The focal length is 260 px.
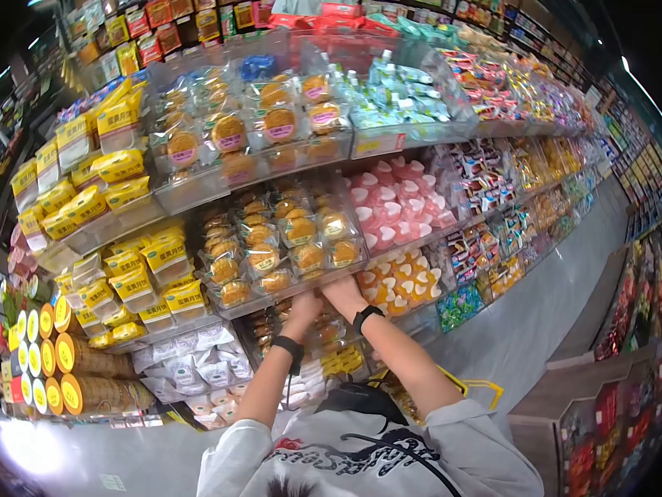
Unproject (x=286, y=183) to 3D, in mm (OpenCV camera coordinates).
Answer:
(-90, -132, 497)

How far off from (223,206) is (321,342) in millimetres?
385

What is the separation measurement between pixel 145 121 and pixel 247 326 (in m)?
0.513

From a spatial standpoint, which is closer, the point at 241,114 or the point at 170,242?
the point at 241,114

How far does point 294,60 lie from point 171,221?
410 millimetres

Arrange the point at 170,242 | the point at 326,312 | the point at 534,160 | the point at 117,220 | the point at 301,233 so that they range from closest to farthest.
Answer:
the point at 117,220 < the point at 170,242 < the point at 301,233 < the point at 326,312 < the point at 534,160

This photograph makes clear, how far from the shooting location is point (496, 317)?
148.3cm

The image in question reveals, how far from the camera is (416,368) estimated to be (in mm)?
323

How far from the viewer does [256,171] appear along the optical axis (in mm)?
348

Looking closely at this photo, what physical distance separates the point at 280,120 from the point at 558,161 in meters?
1.297

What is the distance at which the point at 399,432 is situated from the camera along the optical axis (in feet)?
0.903

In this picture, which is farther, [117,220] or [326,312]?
[326,312]

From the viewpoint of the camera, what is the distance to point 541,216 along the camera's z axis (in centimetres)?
88.8

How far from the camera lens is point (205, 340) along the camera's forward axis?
46.4cm

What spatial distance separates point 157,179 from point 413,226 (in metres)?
0.523

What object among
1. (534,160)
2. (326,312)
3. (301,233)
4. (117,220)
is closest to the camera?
(117,220)

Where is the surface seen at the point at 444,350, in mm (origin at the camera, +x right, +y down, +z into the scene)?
(729, 644, 1413)

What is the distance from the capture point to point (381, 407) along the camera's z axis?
1.400 feet

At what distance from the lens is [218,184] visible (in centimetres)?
33.5

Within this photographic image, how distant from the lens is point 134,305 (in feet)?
1.091

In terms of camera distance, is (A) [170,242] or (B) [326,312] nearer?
(A) [170,242]

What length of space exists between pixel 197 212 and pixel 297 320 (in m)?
0.286

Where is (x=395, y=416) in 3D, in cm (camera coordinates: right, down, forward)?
(14.5, 36.4, 45.6)
